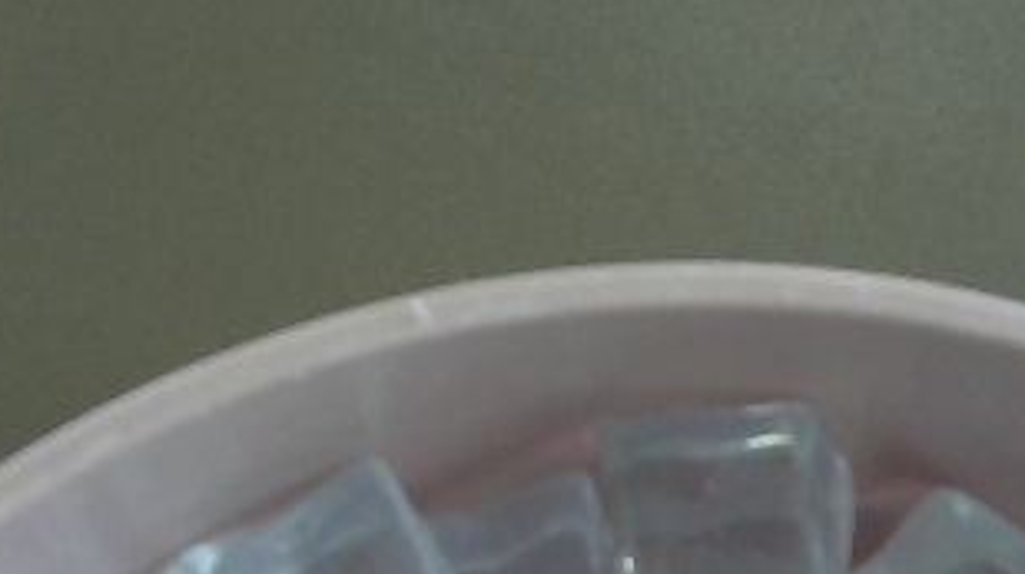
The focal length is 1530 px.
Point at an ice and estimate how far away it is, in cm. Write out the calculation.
Location: (728, 496)
Edges: (617, 560), (846, 544)
Apparent size = sqrt((846 - 617)**2 + (560 - 544)**2) = 230 px
Real size ~ 2.2 cm
Depth = focal length * real size / apparent size = 1530 * 2.2 / 230 = 14.6 cm
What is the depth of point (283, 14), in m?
0.220
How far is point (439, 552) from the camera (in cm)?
14.9
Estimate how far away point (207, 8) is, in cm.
21.9
